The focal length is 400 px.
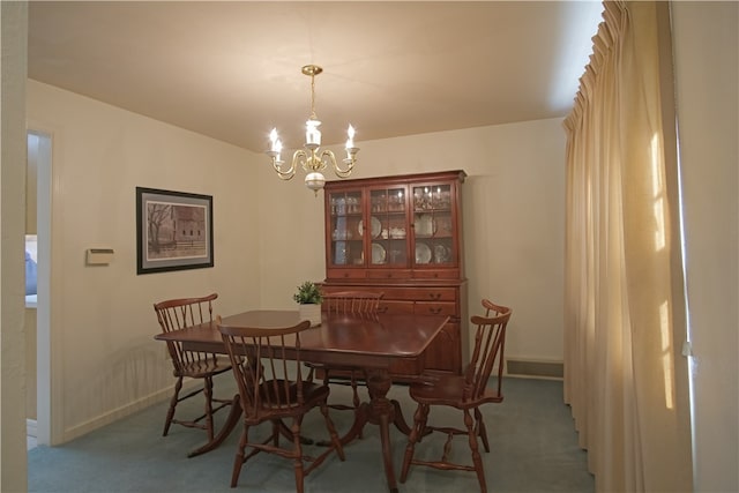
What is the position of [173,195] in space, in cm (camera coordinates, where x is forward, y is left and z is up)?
(369, 179, 47)

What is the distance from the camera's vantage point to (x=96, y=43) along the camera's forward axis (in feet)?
7.26

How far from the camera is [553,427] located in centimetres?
280

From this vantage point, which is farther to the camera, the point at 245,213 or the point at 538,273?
the point at 245,213

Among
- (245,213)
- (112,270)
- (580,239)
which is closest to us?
(580,239)

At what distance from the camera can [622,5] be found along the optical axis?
1.56m

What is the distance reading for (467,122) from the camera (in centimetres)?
384

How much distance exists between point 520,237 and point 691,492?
274 centimetres

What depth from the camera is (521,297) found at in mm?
3902

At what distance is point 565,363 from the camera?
324 centimetres

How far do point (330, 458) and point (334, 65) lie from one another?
2.43m

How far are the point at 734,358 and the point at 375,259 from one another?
3.10m

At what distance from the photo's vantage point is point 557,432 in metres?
2.72

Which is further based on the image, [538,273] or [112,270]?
[538,273]

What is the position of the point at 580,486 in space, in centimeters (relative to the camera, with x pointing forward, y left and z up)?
(212, -111, -126)

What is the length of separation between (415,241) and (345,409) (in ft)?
5.62

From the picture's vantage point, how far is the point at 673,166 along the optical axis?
1.42m

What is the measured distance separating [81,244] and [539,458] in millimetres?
3413

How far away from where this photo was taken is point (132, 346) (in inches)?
129

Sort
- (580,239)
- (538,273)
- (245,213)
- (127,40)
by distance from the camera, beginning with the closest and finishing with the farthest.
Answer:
(127,40) < (580,239) < (538,273) < (245,213)

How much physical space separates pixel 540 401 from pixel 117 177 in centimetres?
385

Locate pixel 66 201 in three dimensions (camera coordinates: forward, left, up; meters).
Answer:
(2.83, 2.13, 0.32)

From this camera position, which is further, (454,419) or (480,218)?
(480,218)
